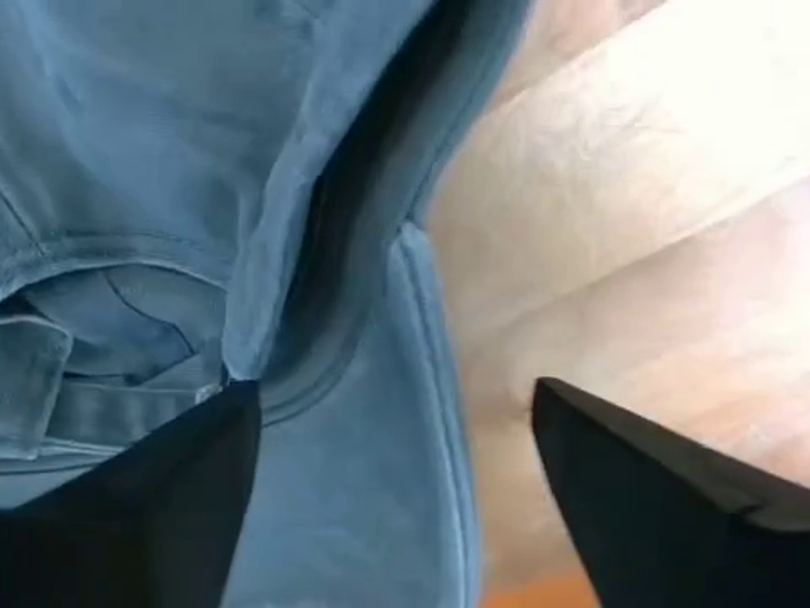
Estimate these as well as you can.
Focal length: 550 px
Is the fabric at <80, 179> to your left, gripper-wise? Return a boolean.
true
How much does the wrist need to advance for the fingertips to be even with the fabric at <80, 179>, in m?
0.021 m
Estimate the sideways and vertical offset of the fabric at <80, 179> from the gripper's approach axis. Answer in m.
left 0.066 m, up 0.041 m
